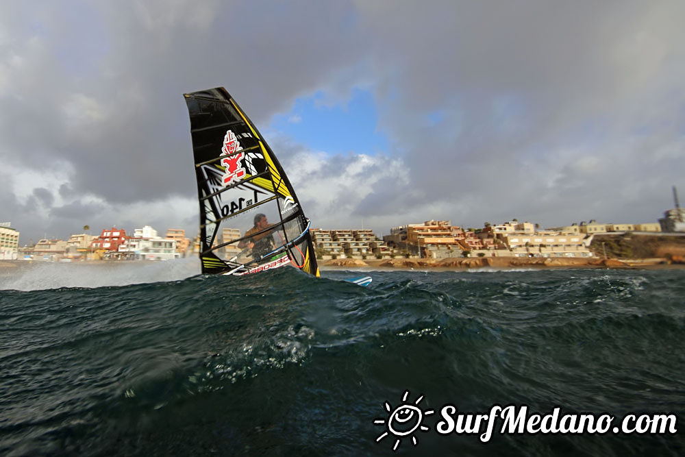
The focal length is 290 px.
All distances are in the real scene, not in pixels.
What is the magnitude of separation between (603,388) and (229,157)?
11.0m

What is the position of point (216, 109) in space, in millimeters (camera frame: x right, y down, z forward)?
(-4430, -4154, 10188)

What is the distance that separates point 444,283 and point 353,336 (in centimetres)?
1084

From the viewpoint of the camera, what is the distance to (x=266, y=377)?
2.95m

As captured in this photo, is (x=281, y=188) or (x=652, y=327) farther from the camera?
(x=281, y=188)

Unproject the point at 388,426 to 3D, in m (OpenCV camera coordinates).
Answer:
(0.37, 1.59, 2.34)

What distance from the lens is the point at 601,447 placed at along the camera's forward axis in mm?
2119

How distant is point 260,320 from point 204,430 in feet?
8.43

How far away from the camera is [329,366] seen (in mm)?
3178

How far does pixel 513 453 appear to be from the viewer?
6.68 ft

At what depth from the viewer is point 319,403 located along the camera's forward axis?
2.56 m

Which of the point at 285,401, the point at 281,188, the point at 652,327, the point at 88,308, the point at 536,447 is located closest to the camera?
the point at 536,447

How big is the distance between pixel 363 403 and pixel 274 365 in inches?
44.5

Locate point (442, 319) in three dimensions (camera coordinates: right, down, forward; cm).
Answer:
(154, 140, 448)

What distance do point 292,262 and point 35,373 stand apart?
779 cm

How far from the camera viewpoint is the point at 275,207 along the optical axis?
10.6 meters

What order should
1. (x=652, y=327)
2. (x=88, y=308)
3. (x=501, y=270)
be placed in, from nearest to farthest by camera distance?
1. (x=652, y=327)
2. (x=88, y=308)
3. (x=501, y=270)

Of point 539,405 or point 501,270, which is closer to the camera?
point 539,405

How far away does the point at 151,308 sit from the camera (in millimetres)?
5906

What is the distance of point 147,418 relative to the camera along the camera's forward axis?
2.29 metres

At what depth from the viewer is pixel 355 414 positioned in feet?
7.96

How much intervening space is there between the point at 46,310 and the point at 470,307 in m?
9.39
